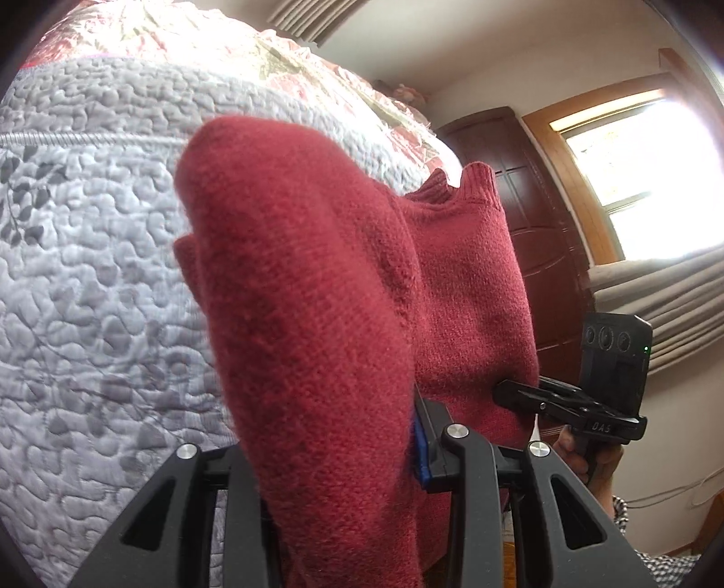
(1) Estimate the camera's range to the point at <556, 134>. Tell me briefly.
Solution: The point at <556, 134> lies at roughly 36.3 inches from the camera.
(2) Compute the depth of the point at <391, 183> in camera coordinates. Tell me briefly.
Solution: The z-distance from the camera to the point at <391, 183> is 13.9 inches.
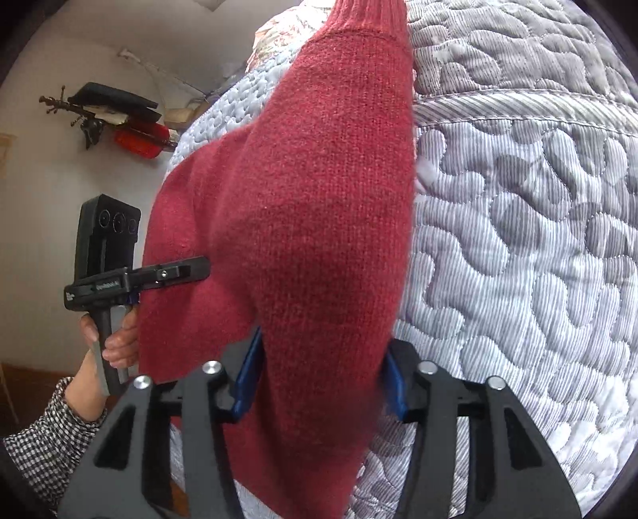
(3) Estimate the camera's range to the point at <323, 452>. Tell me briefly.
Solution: The point at <323, 452> lies at roughly 3.6 inches from the camera.
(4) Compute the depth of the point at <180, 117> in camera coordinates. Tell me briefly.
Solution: The z-distance from the camera to the point at <180, 117> is 65.3 inches.
